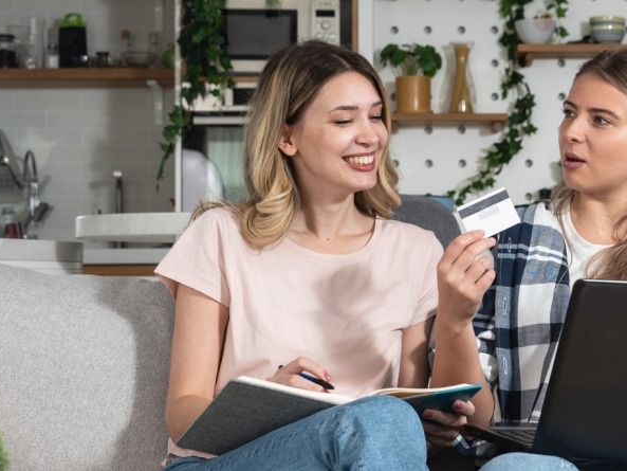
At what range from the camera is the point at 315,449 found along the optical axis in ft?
4.62

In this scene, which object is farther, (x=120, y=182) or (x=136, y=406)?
(x=120, y=182)

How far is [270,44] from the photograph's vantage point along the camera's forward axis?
190 inches

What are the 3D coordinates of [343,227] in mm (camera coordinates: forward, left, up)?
(1935, -49, 14)

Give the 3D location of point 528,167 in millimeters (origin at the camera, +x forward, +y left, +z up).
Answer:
(5162, -948, 299)

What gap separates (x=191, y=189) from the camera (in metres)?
4.89

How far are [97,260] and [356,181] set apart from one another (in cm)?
307

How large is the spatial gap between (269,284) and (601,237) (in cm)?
58

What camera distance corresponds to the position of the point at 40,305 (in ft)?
6.57

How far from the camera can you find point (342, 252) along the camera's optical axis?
1.91 m

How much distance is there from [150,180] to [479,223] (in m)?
4.18

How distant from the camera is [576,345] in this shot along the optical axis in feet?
4.56

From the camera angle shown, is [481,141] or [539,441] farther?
[481,141]

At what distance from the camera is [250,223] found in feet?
6.12

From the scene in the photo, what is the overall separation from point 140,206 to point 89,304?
3.60m

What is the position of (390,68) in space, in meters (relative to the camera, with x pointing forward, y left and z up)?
(5.14, -0.34, 0.73)

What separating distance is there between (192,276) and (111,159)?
3.95 metres

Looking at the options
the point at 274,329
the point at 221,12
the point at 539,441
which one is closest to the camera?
the point at 539,441

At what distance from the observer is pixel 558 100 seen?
5136 mm

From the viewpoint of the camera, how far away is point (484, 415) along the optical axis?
5.84 ft

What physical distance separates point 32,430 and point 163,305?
31 centimetres

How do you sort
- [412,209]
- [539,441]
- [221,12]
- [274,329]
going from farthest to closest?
[221,12]
[412,209]
[274,329]
[539,441]
